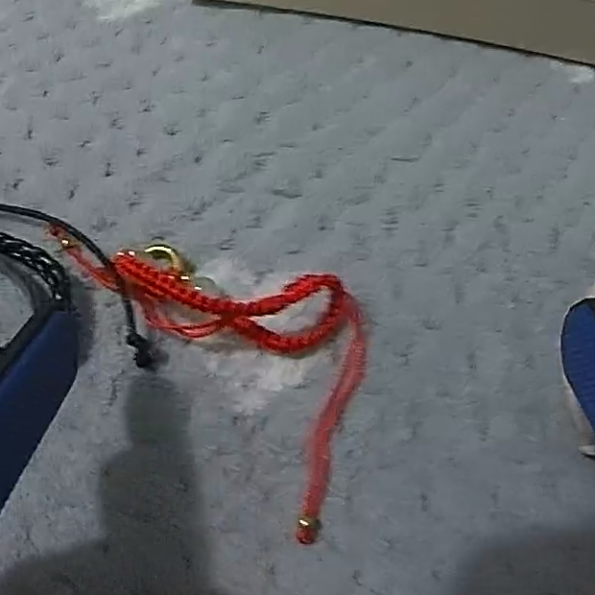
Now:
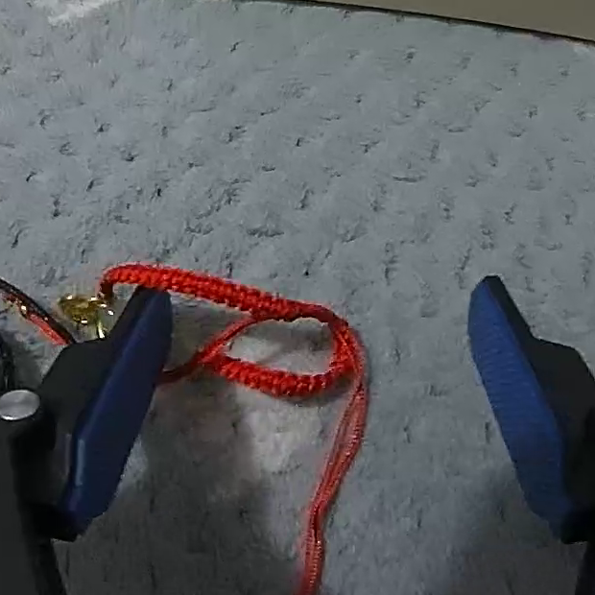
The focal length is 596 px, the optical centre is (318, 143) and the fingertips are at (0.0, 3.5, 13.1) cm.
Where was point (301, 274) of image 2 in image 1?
[316, 228]
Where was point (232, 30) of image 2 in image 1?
[258, 35]
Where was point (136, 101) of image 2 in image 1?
[177, 88]
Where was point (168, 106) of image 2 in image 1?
[204, 93]
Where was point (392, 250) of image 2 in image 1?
[392, 214]
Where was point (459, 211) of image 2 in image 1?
[447, 187]
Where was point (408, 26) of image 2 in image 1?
[407, 39]
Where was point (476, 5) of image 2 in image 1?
[466, 25]
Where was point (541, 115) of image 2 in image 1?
[519, 116]
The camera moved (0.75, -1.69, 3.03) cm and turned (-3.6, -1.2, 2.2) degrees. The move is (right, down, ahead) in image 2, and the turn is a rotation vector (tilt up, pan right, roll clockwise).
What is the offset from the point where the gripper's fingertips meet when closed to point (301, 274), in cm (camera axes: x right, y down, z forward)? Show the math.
Match in image 1: (316, 228)
Lens distortion: small
Without the rotation = (316, 228) rotated by (3.6, 1.2, -2.2) degrees = (331, 190)
Shift in y = 190 - 274 = -84 px
Pixels from centre = 190 - 143 = 47 px
Depth = (focal length * move down - pixels from centre * move ahead) / shift = (596 * (-1.69) - 47 * 3.03) / (-84) = (-1007.24 - 142.41) / (-84) = -1149.65 / (-84) = 13.7 cm
Right of the camera = (x - centre x) * depth / focal length = (301 - 318) * 13.7 / 596 = -0.4 cm
Down from the camera = (y - centre y) * depth / focal length = (274 - 143) * 13.7 / 596 = 3.0 cm
Offset = (right, down, depth) - fingertips = (-0.4, 3.0, 13.7) - (0.0, 3.5, 13.1) = (-0.4, -0.5, 0.6) cm
Between the fingers? maybe
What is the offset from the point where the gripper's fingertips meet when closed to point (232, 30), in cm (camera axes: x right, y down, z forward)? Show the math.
Match in image 1: (258, 35)
Lens distortion: small
Without the rotation = (258, 35) rotated by (3.6, 1.2, -2.2) degrees = (265, -2)
Shift in x = 265 - 232 = 33 px
Pixels from centre = 265 - 318 = -53 px
Depth = (focal length * move right - pixels from centre * move ahead) / shift = (596 * 0.75 - (-53) * 3.03) / 33 = (447 - (-160.59)) / 33 = 607.59 / 33 = 18.4 cm
Right of the camera = (x - centre x) * depth / focal length = (232 - 318) * 18.4 / 596 = -2.7 cm
Down from the camera = (y - centre y) * depth / focal length = (30 - 143) * 18.4 / 596 = -3.5 cm
Offset = (right, down, depth) - fingertips = (-2.7, -3.5, 18.4) - (0.0, 3.5, 13.1) = (-2.7, -7.0, 5.3) cm
Between the fingers? no
